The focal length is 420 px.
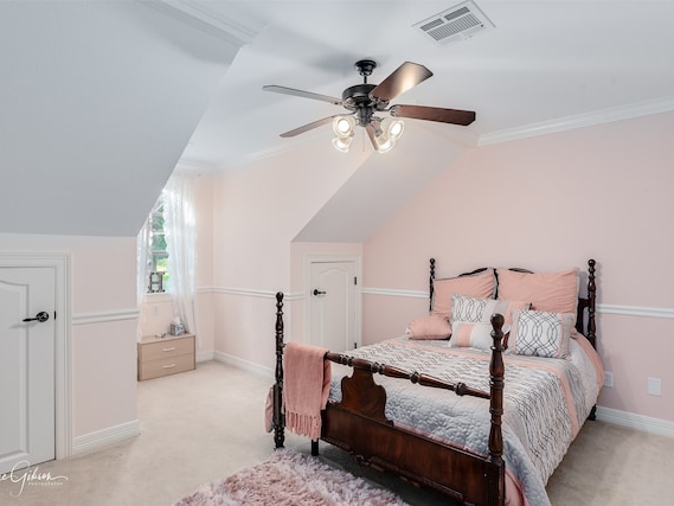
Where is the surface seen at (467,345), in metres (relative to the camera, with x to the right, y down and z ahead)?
(1.00, 0.71, 3.24)

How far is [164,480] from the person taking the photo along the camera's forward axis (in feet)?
8.09

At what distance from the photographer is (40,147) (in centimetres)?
217

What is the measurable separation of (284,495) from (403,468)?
67 cm

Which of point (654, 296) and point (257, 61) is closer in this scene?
point (257, 61)

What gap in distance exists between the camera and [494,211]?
3.96 meters

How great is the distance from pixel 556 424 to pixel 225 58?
263cm

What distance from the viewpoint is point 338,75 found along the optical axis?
100 inches

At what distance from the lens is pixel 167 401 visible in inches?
147

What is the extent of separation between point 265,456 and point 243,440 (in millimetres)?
310

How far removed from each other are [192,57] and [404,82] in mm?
1022

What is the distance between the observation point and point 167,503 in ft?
7.38

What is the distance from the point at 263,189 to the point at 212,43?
2556 millimetres

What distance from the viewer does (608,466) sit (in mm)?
2670

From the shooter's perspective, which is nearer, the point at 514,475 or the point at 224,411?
the point at 514,475

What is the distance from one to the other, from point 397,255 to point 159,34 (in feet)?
10.9

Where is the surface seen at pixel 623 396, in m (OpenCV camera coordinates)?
(2.21, 1.11, 3.28)

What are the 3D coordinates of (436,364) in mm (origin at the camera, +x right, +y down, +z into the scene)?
(655, 734, 2779)

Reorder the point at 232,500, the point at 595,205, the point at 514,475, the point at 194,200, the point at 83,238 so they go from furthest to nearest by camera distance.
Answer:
1. the point at 194,200
2. the point at 595,205
3. the point at 83,238
4. the point at 232,500
5. the point at 514,475

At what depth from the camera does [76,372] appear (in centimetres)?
280

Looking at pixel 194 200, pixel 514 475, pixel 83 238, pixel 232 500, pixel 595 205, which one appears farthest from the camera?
pixel 194 200

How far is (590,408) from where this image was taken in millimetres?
2943

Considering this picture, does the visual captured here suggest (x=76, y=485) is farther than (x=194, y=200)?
No
